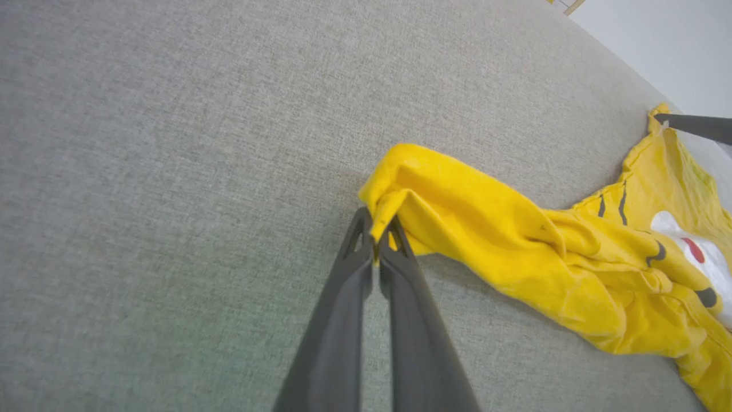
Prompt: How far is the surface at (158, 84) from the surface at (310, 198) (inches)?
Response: 3.2 inches

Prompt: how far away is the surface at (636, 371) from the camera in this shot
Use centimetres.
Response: 17.9 centimetres

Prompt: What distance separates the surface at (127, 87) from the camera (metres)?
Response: 0.112 metres

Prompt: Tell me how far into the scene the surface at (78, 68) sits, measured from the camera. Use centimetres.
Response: 10.8 centimetres

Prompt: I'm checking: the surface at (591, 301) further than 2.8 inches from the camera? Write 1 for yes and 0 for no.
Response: 1

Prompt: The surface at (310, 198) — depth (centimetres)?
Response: 12.7 centimetres

